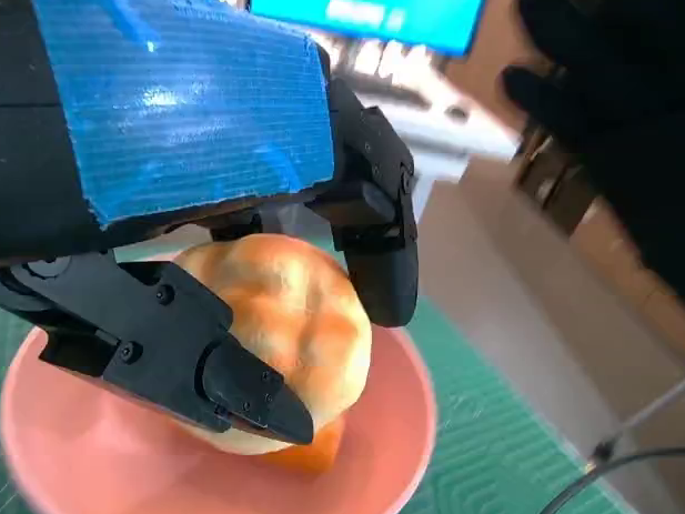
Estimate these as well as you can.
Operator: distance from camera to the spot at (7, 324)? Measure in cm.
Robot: 31.7
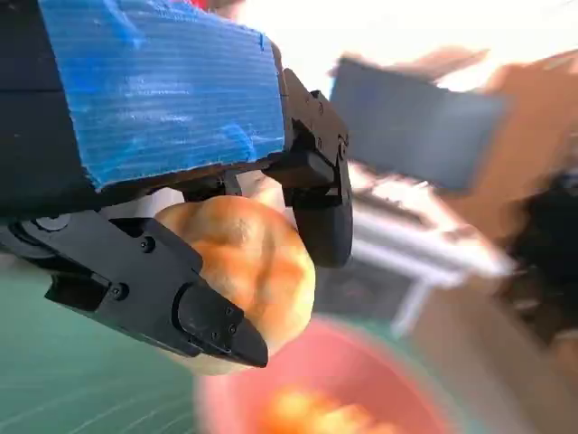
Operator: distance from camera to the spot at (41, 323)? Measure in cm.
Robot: 37.3
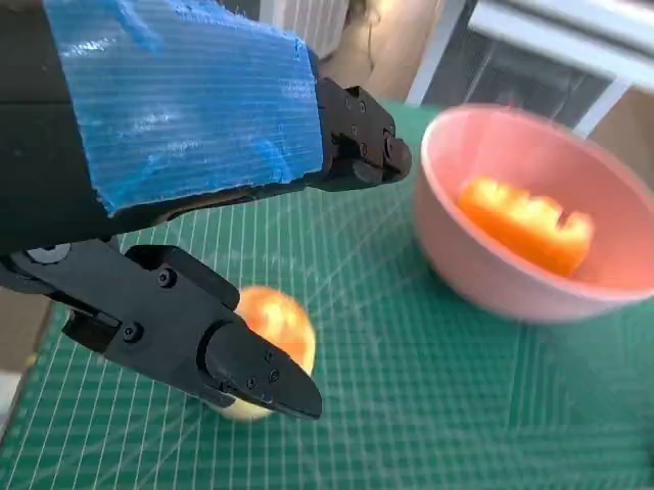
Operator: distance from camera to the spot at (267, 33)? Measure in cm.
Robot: 6.9
